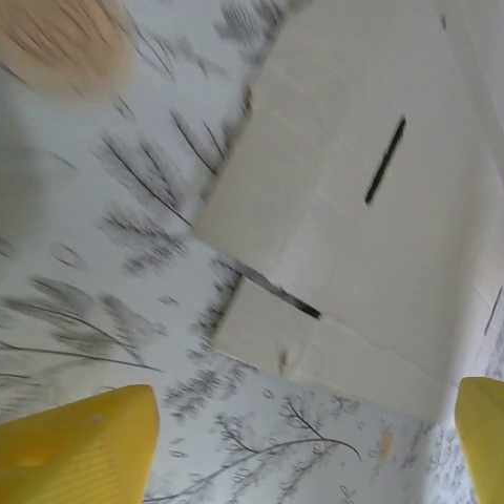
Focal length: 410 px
<question>What lateral offset separates the paper box at (379, 242) from the gripper's fingertips (m)?</question>
<answer>right by 0.035</answer>
<question>Work out how far the paper box at (379, 242) is from the camera's viewpoint. (in m)</question>
<answer>0.190</answer>
